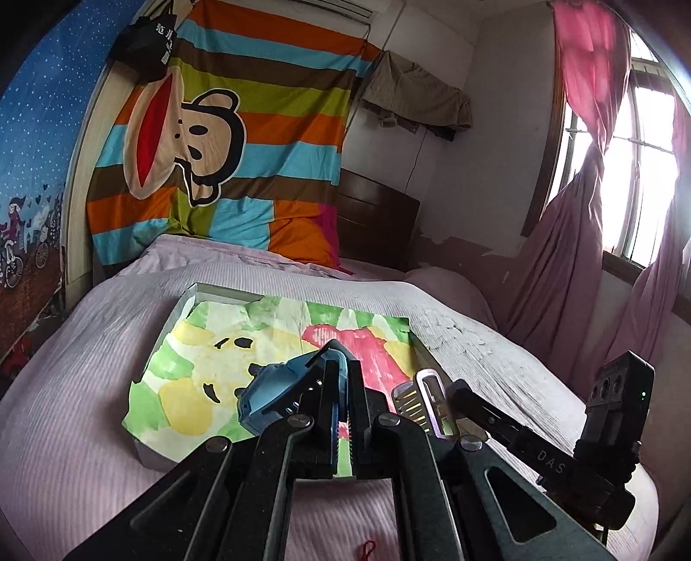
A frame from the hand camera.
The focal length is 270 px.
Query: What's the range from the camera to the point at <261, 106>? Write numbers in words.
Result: one hundred ten centimetres
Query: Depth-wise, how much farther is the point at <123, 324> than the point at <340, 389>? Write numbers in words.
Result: eleven centimetres
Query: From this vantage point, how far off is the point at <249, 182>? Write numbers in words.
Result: one hundred fifteen centimetres
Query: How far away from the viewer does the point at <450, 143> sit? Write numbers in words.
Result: one hundred fifty-six centimetres
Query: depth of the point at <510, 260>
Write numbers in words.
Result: one hundred six centimetres
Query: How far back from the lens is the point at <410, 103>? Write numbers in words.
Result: one hundred thirty-four centimetres
